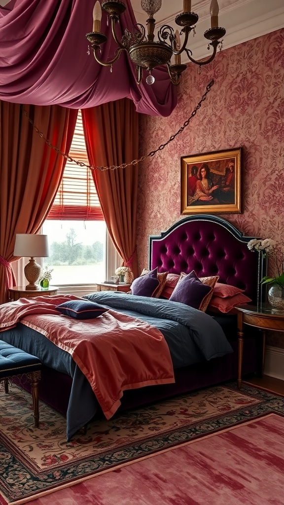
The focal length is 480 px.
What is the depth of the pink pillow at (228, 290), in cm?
440.6
